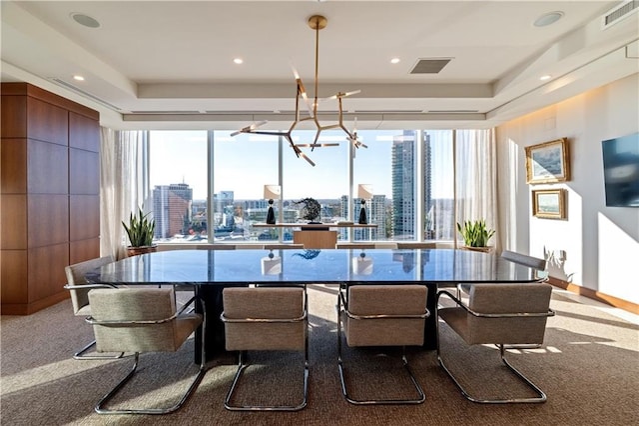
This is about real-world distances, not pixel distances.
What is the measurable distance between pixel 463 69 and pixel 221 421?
14.1 ft

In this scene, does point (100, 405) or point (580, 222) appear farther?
point (580, 222)

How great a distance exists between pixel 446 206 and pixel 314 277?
4983 millimetres

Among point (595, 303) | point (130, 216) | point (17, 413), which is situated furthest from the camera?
point (130, 216)

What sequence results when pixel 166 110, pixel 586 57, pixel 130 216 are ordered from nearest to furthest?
pixel 586 57, pixel 166 110, pixel 130 216

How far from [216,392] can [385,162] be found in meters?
5.28

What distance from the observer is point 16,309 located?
347 centimetres

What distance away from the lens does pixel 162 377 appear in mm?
2258

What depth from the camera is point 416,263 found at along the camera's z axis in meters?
2.58

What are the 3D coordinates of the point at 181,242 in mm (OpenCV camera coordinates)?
(-2885, 615, 6340)

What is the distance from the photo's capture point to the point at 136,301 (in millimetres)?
1802

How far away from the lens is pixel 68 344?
276 centimetres

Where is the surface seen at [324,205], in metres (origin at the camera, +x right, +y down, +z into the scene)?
(0.11, -0.16, 6.32)

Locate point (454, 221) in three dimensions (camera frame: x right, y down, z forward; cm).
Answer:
(275, 17, 619)

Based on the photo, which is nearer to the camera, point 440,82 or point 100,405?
point 100,405

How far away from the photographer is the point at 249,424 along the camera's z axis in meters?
1.78

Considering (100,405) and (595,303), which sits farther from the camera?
(595,303)

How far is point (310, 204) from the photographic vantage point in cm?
537

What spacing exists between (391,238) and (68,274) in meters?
5.37

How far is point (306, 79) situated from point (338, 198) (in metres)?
2.78

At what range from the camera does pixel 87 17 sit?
2.65m

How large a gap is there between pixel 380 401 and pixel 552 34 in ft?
11.8

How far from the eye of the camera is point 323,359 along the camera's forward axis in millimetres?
2498
